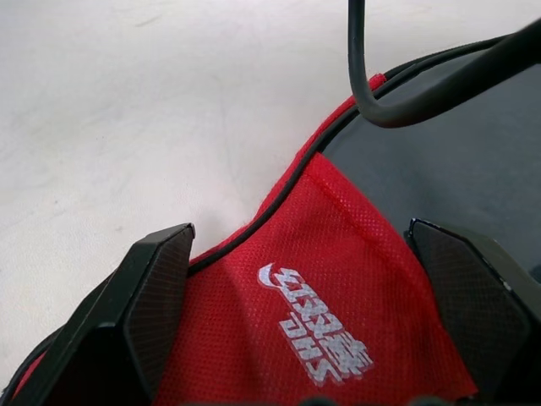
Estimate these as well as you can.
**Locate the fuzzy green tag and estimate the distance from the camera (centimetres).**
no fuzzy green tag in view

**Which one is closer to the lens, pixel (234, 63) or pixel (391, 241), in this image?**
pixel (391, 241)

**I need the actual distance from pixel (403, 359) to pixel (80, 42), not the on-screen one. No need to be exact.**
around 22 centimeters

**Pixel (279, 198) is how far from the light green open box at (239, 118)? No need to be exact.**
no light green open box in this image

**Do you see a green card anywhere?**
no

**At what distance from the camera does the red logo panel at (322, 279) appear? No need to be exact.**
around 9 centimeters

